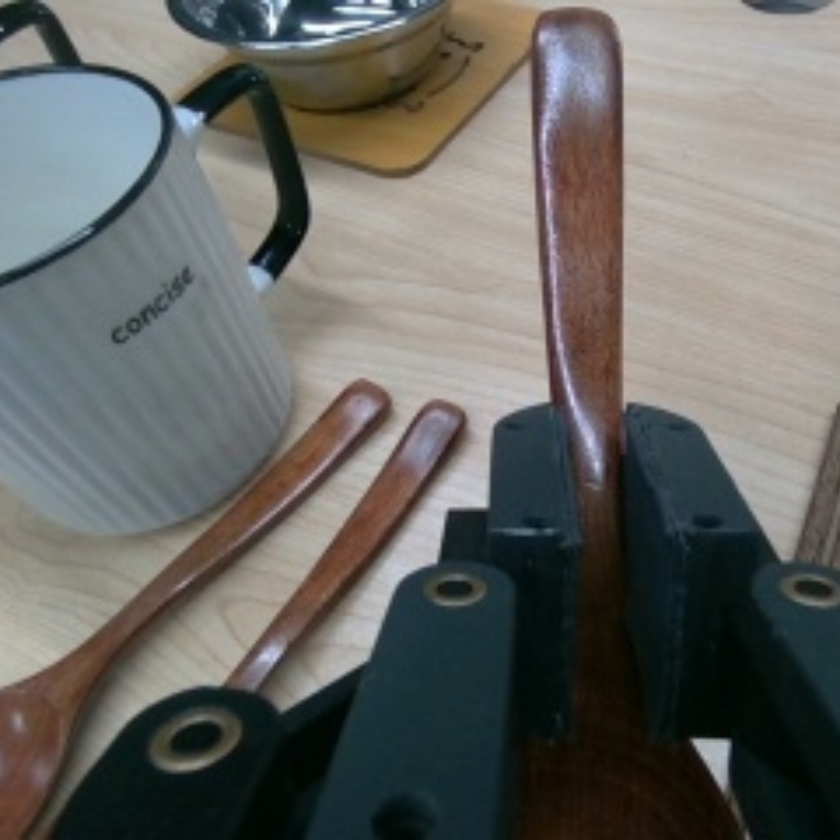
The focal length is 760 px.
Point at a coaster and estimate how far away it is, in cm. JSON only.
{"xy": [386, 138], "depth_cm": 32.0}
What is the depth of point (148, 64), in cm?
38.1
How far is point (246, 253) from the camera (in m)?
0.290
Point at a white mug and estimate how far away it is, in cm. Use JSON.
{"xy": [19, 278], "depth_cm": 14.3}
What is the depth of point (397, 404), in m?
0.242
